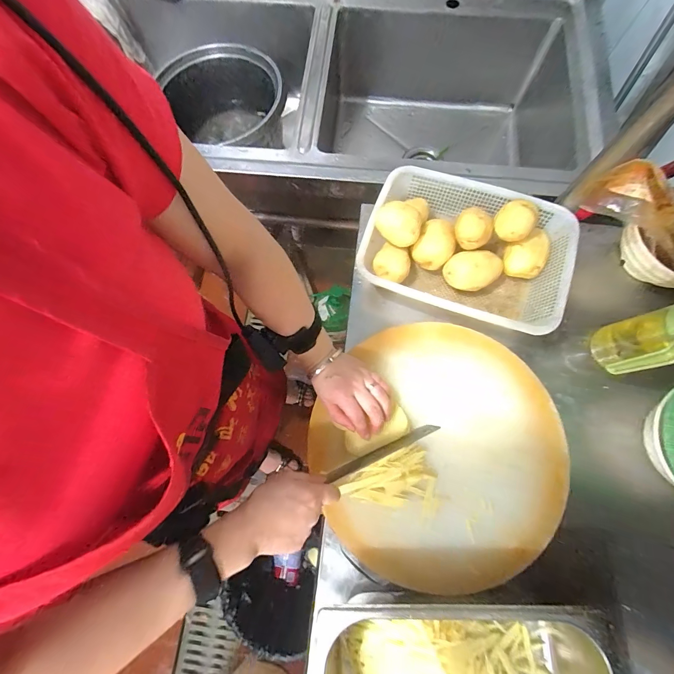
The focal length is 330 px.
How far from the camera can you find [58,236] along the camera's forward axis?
14.6cm

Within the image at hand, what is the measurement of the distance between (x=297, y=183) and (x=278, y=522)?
0.571m

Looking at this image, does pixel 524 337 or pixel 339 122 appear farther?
pixel 339 122

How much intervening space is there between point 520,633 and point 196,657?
39.23 inches

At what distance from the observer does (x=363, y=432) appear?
0.439 metres

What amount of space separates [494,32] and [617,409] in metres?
0.983

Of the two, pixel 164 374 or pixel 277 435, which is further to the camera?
pixel 277 435

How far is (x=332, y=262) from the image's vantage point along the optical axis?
1.266m

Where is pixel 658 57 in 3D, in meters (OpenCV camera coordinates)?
(0.593, -0.516, 0.601)

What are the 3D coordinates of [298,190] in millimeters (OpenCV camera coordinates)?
(-78, -296, 661)

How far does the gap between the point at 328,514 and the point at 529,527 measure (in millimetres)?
258

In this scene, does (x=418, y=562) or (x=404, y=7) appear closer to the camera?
(x=418, y=562)

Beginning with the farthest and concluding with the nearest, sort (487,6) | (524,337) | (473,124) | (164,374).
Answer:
(473,124) > (487,6) > (524,337) > (164,374)

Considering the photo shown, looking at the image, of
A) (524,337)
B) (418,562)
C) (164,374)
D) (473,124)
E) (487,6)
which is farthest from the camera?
(473,124)

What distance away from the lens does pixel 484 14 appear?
0.854 metres

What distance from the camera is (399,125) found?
3.491ft

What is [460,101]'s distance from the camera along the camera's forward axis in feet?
3.441

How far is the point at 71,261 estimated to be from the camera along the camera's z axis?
0.495 feet

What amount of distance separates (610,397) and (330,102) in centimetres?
120.2

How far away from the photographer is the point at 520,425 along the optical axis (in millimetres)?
441

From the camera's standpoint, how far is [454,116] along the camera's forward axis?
40.99 inches

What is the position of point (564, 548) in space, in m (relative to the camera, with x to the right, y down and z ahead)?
(0.325, 0.302, 0.466)

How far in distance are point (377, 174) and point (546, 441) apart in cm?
52.0
